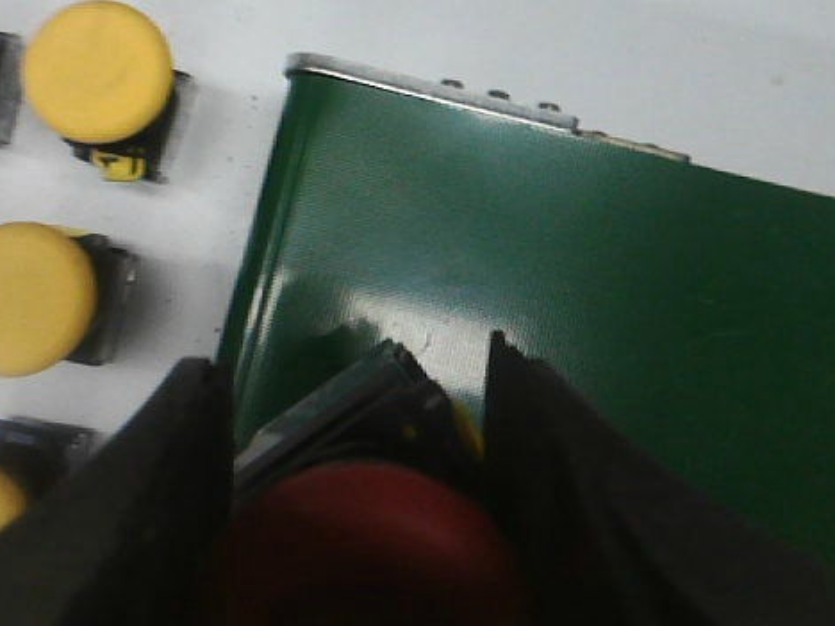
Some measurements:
[request] The yellow button located at <99, 61> less wide than 50 mm?
[reply] yes
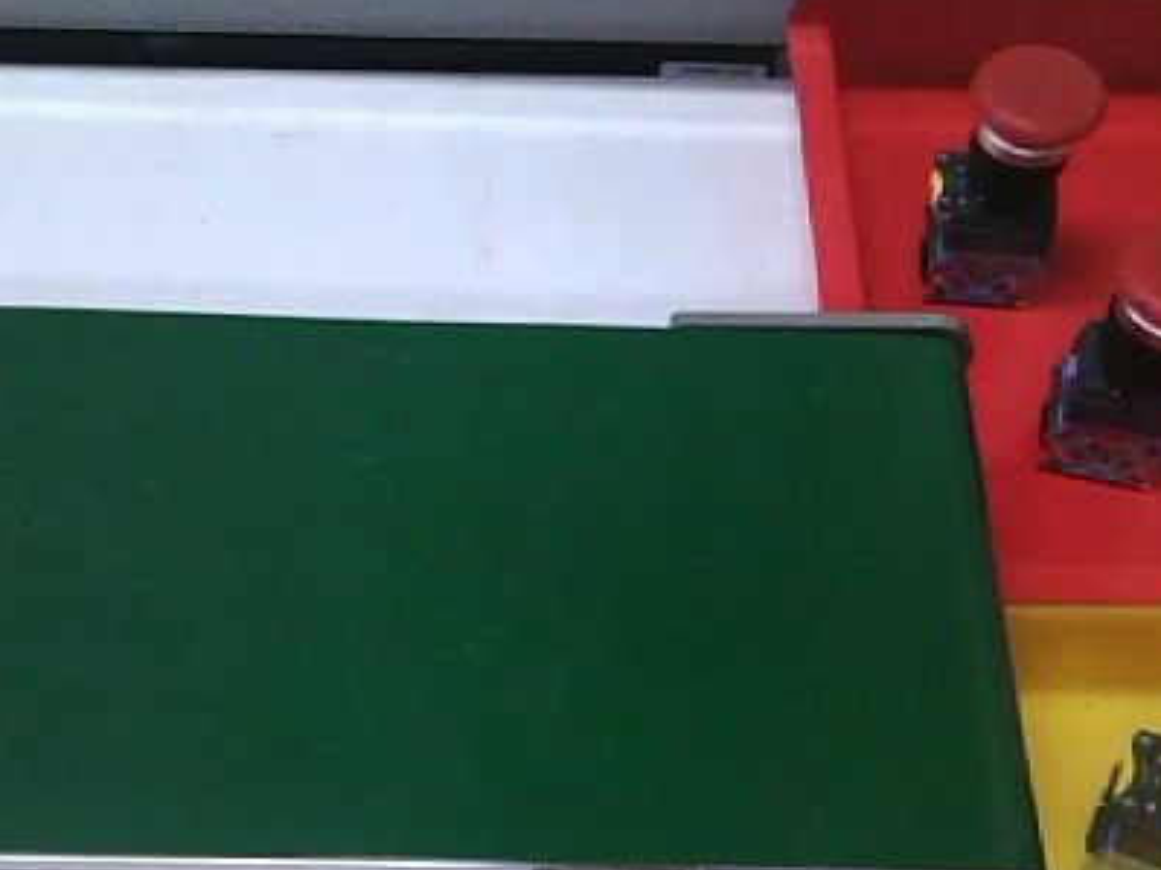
[request] The red button located at <1037, 97> less wide than 20 mm?
[reply] no
